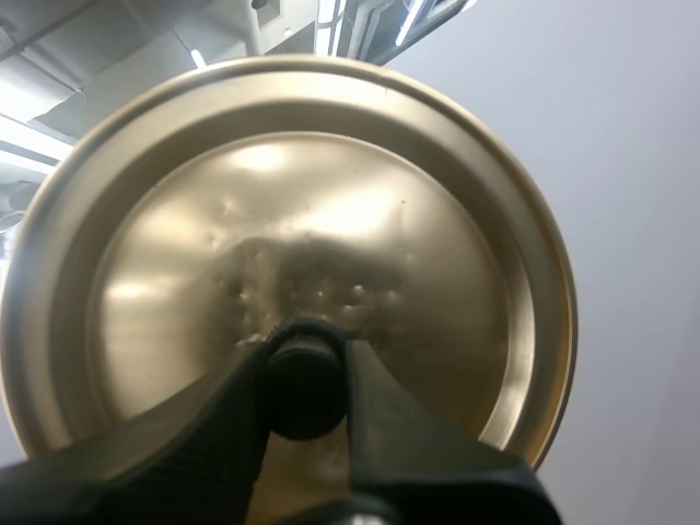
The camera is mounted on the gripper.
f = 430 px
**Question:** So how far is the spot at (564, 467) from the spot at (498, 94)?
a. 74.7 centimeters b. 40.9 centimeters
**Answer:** b. 40.9 centimeters

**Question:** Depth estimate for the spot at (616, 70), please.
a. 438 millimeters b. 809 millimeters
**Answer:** a. 438 millimeters

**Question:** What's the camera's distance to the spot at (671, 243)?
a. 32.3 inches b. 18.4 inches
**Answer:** b. 18.4 inches

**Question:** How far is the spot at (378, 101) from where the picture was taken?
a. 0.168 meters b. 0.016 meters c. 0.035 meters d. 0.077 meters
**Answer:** a. 0.168 meters

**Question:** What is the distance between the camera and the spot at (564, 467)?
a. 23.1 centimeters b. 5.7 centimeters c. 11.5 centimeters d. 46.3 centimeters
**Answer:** d. 46.3 centimeters

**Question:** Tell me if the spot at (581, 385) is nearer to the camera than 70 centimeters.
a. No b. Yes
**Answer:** b. Yes

